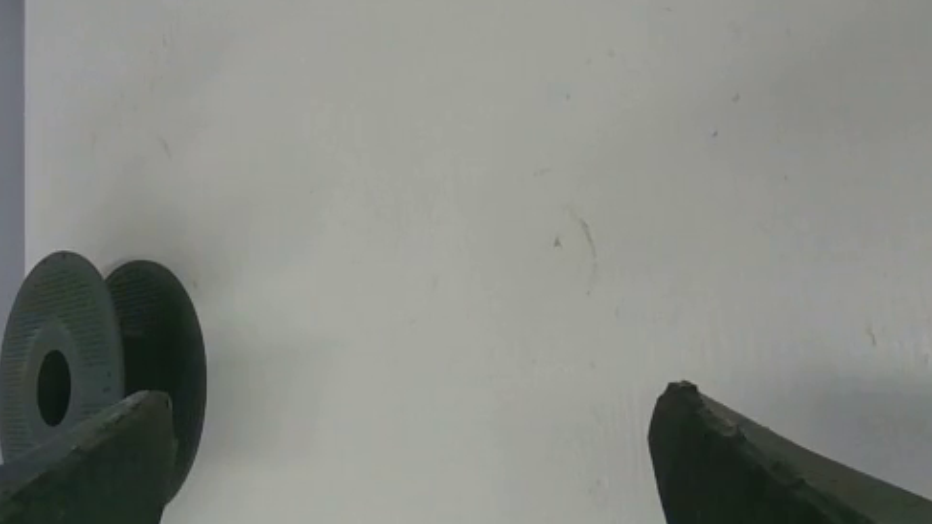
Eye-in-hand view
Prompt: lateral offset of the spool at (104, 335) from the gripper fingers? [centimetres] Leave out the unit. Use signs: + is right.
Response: -20.1

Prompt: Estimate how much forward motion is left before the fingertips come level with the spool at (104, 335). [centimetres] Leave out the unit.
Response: 24.3

